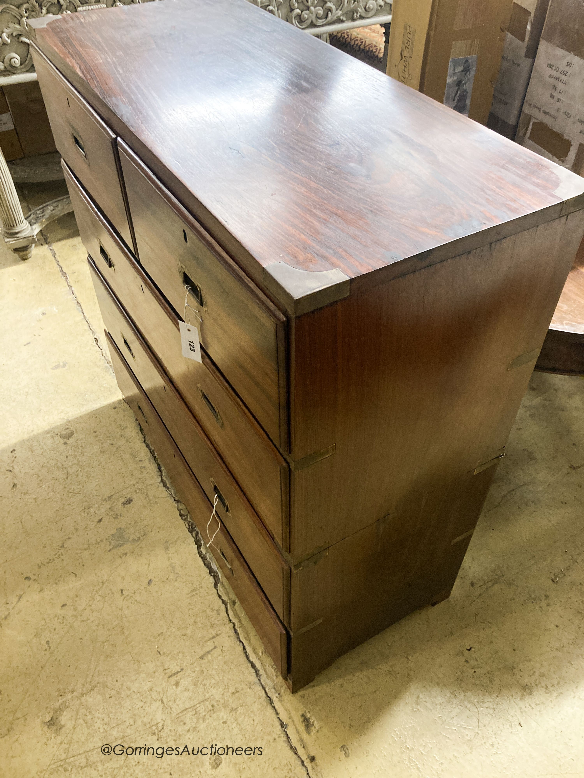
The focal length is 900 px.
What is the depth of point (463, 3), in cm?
189.1
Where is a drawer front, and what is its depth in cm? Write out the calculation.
Location: (190, 374)
Opposite edges: (65, 169), (287, 548)
Apparent size = √((287 − 65)² + (548 − 169)²) = 439 px
Actual size ≈ 77.8 cm
Depth = focal length × actual size ÷ apparent size = 900 × 77.8 ÷ 439 = 159.5 cm
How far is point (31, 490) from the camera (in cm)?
218.6
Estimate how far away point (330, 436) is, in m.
1.33
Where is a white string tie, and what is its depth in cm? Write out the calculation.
Location: (211, 520)
Opposite edges: (207, 548), (216, 495)
Apparent size = √((216 − 207)² + (548 − 495)²) = 54 px
Actual size ≈ 10.8 cm
Depth = focal length × actual size ÷ apparent size = 900 × 10.8 ÷ 54 = 180.0 cm
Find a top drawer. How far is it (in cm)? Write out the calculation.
Location: (212, 296)
Opposite edges: (118, 142), (287, 450)
Apparent size = √((287 − 118)² + (450 − 142)²) = 351 px
Actual size ≈ 53.1 cm
Depth = focal length × actual size ÷ apparent size = 900 × 53.1 ÷ 351 = 136.2 cm
